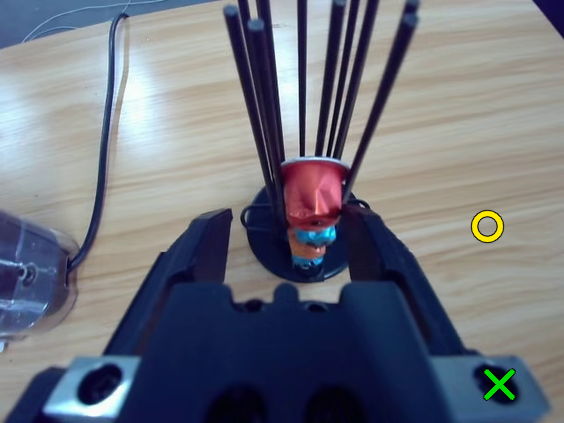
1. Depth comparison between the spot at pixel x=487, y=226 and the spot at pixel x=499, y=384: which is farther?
the spot at pixel x=487, y=226
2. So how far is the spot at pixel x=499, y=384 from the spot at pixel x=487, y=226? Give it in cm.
25.1cm
